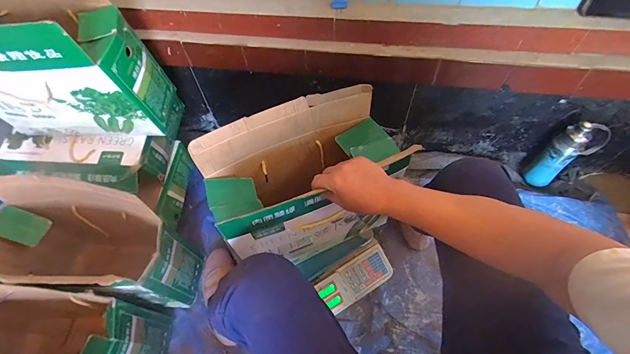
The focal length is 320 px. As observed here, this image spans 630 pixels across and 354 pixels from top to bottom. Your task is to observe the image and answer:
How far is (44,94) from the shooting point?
593 millimetres

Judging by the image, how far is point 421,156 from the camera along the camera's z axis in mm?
984

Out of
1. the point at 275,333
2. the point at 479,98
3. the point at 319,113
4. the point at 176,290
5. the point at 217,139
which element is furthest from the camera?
the point at 479,98

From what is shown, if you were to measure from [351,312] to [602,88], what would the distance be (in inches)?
29.80

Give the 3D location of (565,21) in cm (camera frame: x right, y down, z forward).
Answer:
(48.0, -29.7, 61.6)

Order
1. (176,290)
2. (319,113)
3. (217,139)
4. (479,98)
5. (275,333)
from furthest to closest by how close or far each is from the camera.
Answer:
1. (479,98)
2. (176,290)
3. (319,113)
4. (217,139)
5. (275,333)

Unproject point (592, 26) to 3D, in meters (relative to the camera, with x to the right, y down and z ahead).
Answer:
(0.524, -0.284, 0.608)

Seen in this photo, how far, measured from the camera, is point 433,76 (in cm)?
73.6

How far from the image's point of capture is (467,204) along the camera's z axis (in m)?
0.406

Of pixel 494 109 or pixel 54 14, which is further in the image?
pixel 494 109

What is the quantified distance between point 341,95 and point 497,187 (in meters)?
0.295

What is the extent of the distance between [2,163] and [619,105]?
4.679ft

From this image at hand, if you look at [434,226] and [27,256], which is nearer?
[434,226]

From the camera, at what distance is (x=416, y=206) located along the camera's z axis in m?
0.424

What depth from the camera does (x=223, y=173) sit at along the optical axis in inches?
23.90

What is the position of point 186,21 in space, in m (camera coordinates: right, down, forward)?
(-0.286, -0.348, 0.719)

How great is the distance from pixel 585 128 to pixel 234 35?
0.847 metres

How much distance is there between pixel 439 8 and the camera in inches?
25.32

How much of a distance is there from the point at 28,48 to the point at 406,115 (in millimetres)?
791

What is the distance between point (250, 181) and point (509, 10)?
2.039 feet

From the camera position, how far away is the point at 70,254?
834 millimetres

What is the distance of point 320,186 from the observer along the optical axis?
46.9 centimetres

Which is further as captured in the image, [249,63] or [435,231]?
[249,63]
